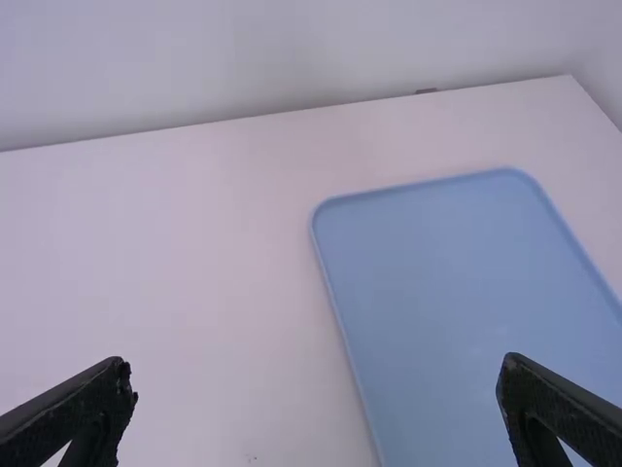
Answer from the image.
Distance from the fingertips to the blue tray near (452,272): thirty-one centimetres.
